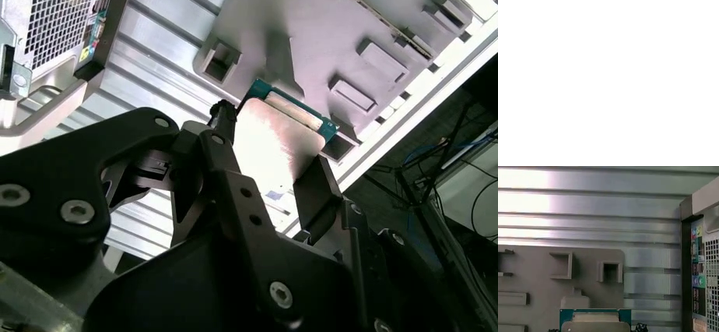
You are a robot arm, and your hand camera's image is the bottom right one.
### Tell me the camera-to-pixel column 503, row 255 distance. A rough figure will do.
36 cm from the camera.

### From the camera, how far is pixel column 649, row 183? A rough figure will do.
Its depth is about 40 cm.

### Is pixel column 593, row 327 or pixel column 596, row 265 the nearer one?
Going with pixel column 593, row 327.

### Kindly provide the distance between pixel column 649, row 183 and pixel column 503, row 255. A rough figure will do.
Estimated: 26 cm.

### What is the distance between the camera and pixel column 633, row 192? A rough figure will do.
40 cm from the camera.

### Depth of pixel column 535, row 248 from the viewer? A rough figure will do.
Approximately 37 cm.

